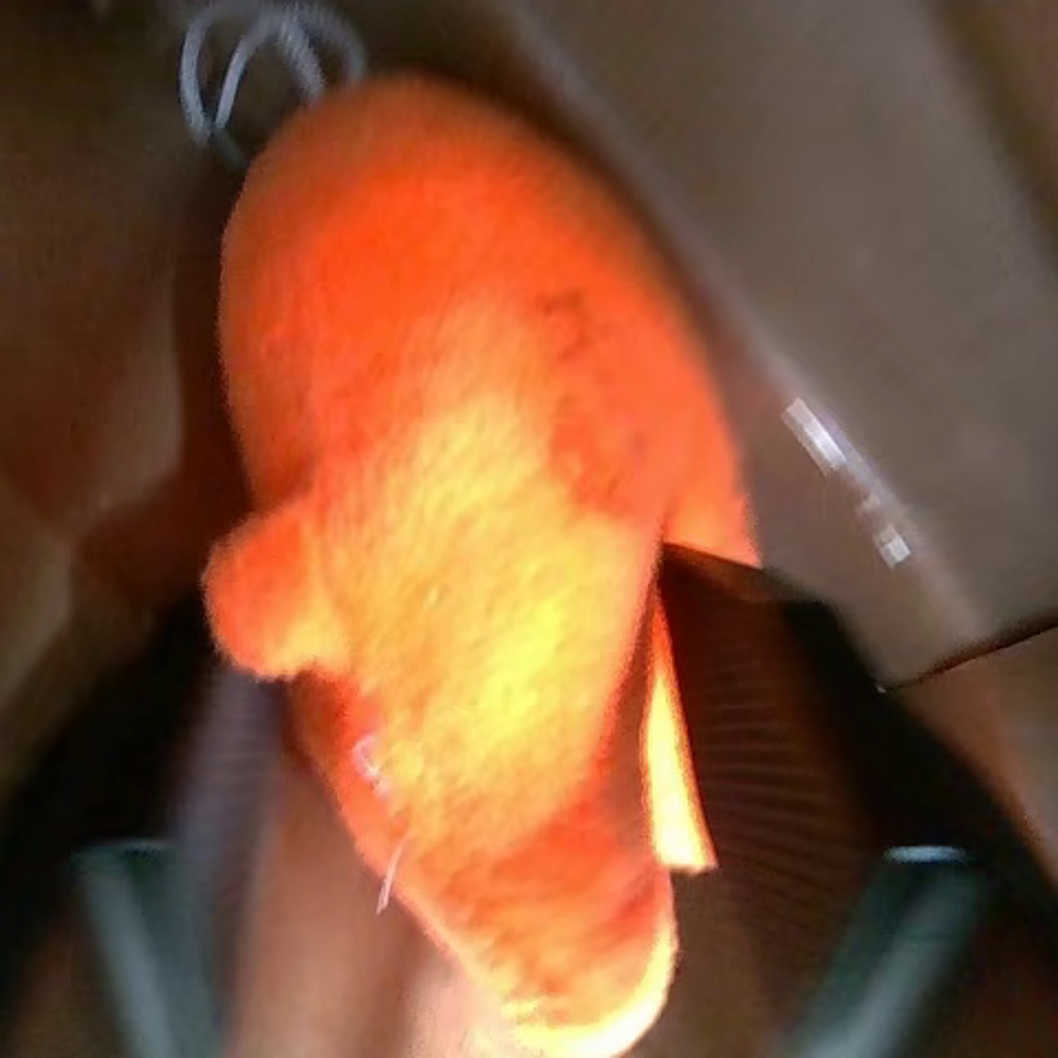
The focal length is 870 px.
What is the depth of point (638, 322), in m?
0.095
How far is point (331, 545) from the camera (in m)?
0.078
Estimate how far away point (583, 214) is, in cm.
9.7
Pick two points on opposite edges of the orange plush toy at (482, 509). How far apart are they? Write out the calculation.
Real size ≈ 9.0 cm
Edge pixels: (457, 957), (504, 116)
Size in the image = √((504 - 457)² + (957 - 116)²) = 842 px
